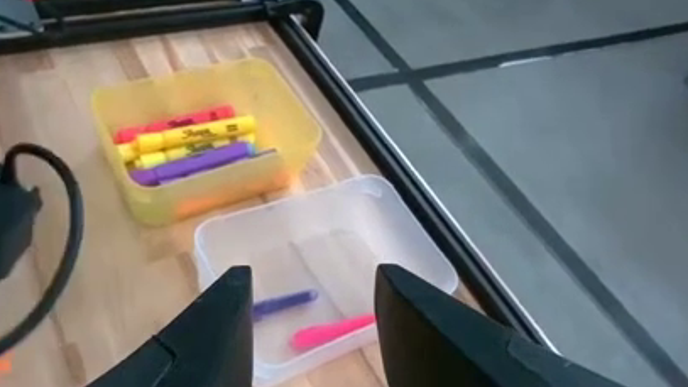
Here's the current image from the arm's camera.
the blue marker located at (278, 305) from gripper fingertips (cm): 36.2
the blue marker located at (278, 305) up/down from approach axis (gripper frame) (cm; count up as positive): -18.9
